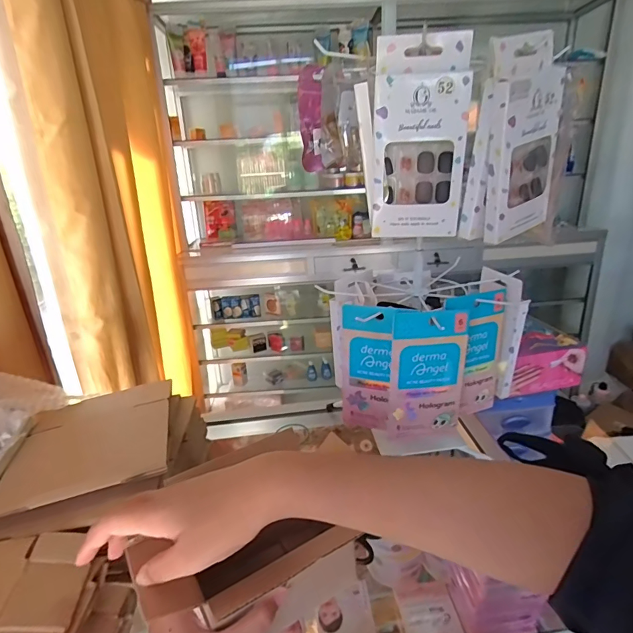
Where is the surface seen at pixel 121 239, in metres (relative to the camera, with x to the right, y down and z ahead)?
(-0.534, -0.212, 1.136)

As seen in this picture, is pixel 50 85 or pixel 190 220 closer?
pixel 50 85

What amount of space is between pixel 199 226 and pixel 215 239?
0.466ft

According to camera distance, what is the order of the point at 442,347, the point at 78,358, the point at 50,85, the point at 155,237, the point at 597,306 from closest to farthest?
the point at 442,347
the point at 50,85
the point at 78,358
the point at 155,237
the point at 597,306

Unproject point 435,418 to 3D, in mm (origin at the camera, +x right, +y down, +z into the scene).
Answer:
(126, 108, 441)

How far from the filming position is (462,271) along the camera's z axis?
1.80 meters

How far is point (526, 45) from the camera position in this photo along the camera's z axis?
0.978 feet

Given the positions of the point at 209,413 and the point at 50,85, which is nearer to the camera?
the point at 50,85

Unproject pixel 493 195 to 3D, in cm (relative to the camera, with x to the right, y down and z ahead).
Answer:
(13.8, -9.4, 32.5)

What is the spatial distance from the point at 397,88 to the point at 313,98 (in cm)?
12.7

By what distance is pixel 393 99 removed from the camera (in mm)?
306

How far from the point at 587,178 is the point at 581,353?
5.716ft

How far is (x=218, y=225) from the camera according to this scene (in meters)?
2.08

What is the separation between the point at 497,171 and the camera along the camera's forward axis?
1.030 feet

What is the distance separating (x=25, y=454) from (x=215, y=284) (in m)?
1.51

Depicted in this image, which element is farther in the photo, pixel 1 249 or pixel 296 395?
pixel 296 395

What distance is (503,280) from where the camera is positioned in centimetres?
46.4

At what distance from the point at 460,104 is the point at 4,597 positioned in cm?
49.4

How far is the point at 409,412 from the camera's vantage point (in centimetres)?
43.1

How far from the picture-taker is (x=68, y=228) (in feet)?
3.35

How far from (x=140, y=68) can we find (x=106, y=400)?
49.27 inches

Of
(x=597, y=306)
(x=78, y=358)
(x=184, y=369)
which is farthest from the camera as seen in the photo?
(x=597, y=306)

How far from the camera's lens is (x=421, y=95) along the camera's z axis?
30.1 centimetres
